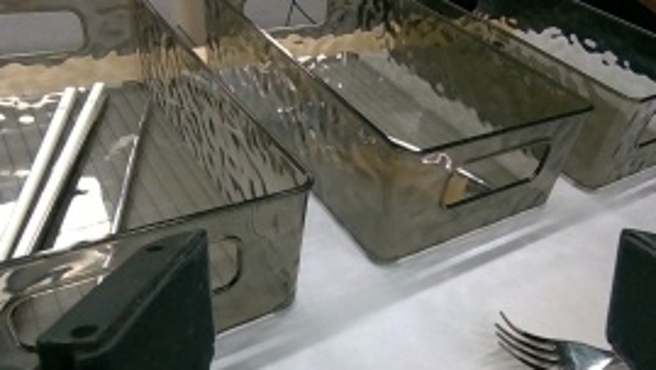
Depth check: which is nearer the camera, the spot at pixel column 220, row 57 or the wooden-handled fork located at column 552, row 356? Answer: Out of the spot at pixel column 220, row 57 and the wooden-handled fork located at column 552, row 356, closest to the camera is the wooden-handled fork located at column 552, row 356.
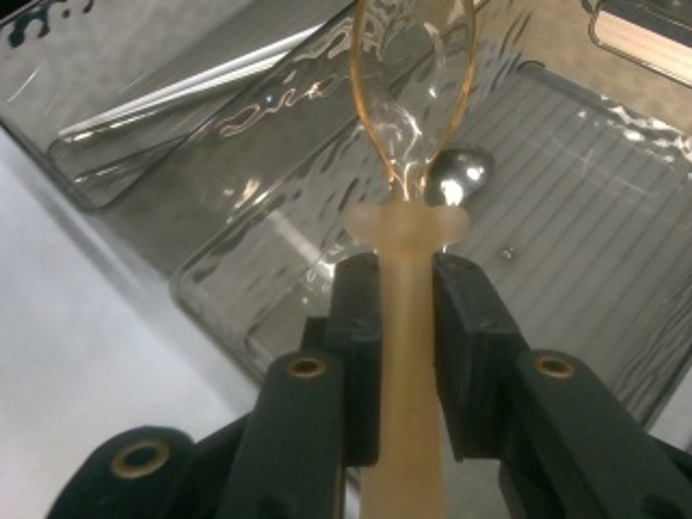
Depth check: which is nearer the camera, the spot at pixel column 243, row 288 or the spoon located at column 403, row 230? Answer: Out of the spot at pixel column 243, row 288 and the spoon located at column 403, row 230, closest to the camera is the spoon located at column 403, row 230.
